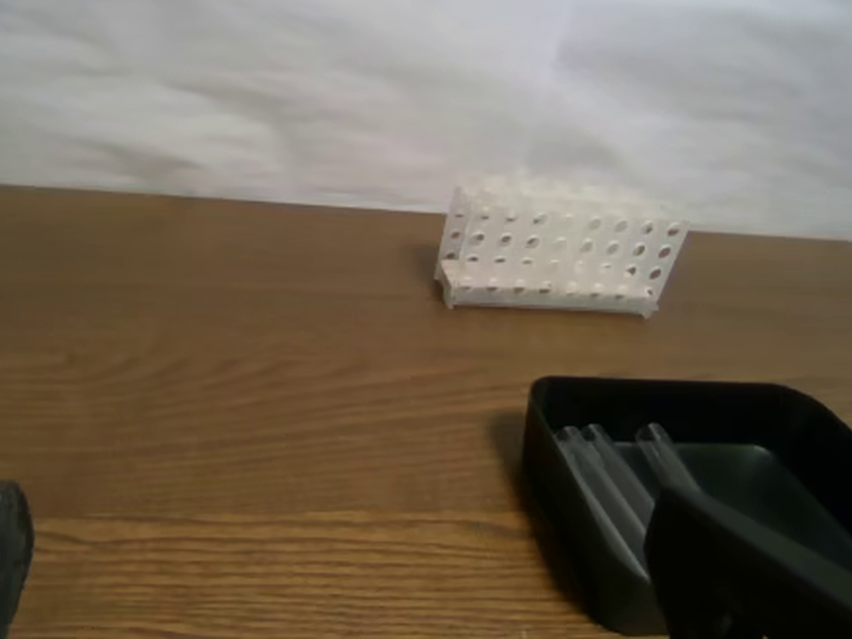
1. Based on this wrist cam shot, is the black tray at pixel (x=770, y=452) left of where the TCP is now? Write 1 for yes and 0 for no.
0
2. How far forward, along the gripper's axis, is the black tray from the tips of the jaws?
23.4cm
